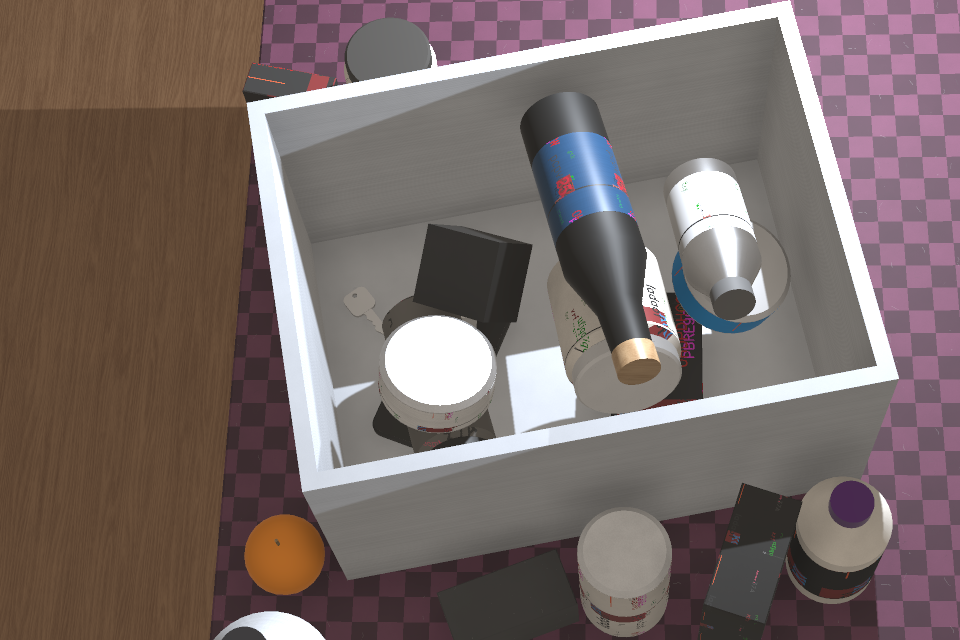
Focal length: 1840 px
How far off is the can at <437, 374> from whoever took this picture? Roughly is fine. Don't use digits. one hundred thirty-one centimetres
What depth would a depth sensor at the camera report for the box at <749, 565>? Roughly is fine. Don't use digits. one hundred twenty-three centimetres
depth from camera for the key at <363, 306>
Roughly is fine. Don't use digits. one hundred forty-nine centimetres
